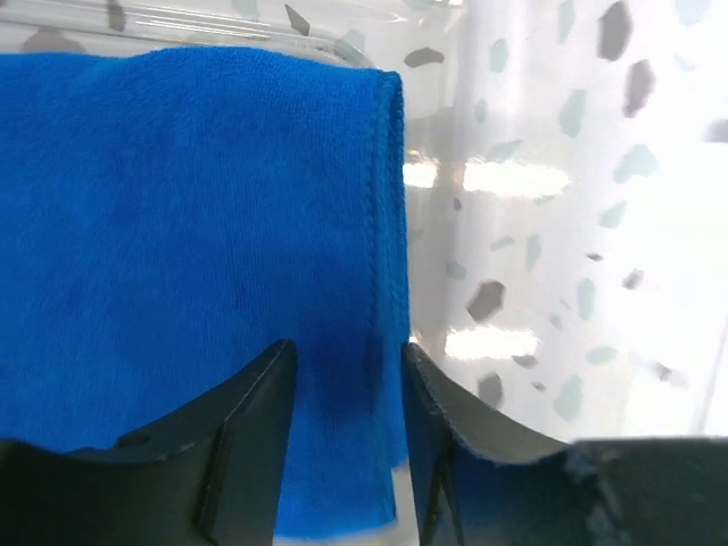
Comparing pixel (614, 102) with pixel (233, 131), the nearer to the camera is pixel (233, 131).
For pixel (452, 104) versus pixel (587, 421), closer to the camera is pixel (452, 104).
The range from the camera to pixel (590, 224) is 18 cm.
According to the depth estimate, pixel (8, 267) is 14 cm from the camera.
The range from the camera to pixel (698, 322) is 20 cm.
